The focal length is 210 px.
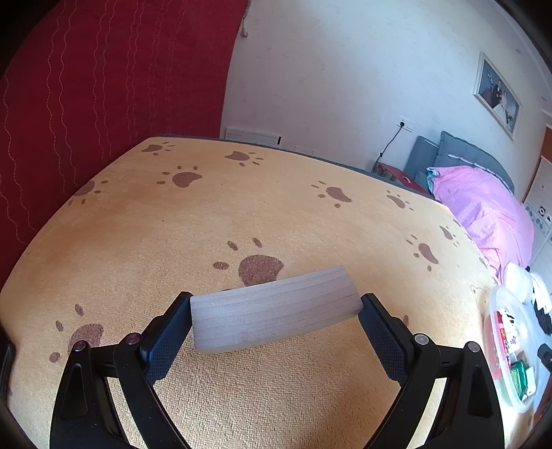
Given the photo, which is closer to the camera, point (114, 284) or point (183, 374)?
point (183, 374)

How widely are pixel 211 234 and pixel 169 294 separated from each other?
2.86 inches

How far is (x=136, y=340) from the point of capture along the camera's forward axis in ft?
0.21

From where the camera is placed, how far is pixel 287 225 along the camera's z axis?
22.6 centimetres

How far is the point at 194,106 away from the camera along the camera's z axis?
0.68m

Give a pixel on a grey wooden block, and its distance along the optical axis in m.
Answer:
[274,307], 0.104 m

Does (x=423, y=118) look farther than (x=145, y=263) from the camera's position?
Yes

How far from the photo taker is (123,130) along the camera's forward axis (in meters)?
0.29

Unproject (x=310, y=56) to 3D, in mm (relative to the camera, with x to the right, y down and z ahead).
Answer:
(230, -1198, 1041)

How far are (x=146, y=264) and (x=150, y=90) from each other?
0.44 m

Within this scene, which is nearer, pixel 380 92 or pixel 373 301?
pixel 373 301

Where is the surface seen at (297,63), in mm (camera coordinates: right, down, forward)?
(142, -1144, 1082)

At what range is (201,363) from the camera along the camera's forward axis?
0.11 metres

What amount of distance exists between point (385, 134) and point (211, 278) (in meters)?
1.71

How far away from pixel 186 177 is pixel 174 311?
21.6 centimetres

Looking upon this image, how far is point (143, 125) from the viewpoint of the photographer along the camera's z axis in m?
0.36

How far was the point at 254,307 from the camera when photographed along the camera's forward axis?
4.06 inches

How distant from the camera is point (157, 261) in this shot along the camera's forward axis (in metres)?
0.15

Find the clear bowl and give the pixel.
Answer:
(496, 304)
